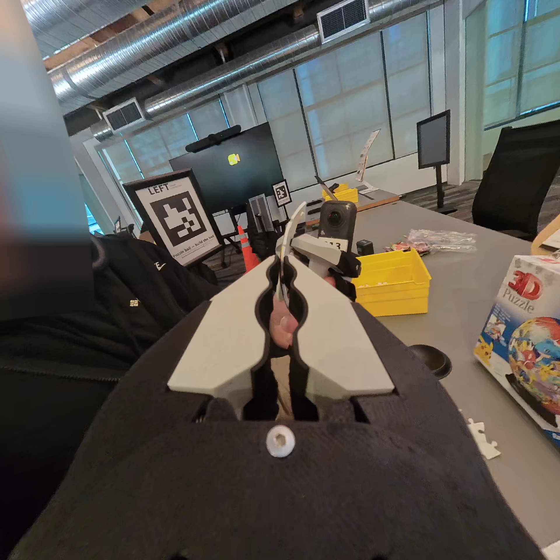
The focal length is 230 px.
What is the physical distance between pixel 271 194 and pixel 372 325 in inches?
155.06

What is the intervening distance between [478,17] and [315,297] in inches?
238.79

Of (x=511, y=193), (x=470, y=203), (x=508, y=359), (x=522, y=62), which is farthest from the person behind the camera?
(x=522, y=62)

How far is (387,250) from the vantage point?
0.931 metres

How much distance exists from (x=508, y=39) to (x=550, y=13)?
50.3 cm

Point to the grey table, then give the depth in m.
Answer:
(472, 303), 0.577 m

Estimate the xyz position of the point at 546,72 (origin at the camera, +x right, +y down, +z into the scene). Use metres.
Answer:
(4.236, -3.300, 3.736)

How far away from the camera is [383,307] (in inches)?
24.22

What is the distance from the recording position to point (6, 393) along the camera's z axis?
24.9 centimetres

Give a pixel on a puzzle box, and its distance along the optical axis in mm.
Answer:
(527,333), 335 mm

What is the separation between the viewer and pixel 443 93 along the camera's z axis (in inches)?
164.82

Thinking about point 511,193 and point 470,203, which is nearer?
point 511,193

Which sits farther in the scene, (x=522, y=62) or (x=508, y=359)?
(x=522, y=62)

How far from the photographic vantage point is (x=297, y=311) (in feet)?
0.349

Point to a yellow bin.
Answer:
[390, 281]

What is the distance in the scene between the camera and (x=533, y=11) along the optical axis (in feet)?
11.461

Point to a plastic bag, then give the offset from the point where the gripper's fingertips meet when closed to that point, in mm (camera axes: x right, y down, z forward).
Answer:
(439, 239), offset (607, -139, 742)

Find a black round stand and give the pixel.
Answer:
(430, 360)

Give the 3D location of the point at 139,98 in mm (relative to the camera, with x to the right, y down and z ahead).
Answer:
(-2552, -3295, 4270)

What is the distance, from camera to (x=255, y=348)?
0.247 feet

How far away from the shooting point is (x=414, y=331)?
55.1 centimetres

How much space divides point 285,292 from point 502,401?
444mm
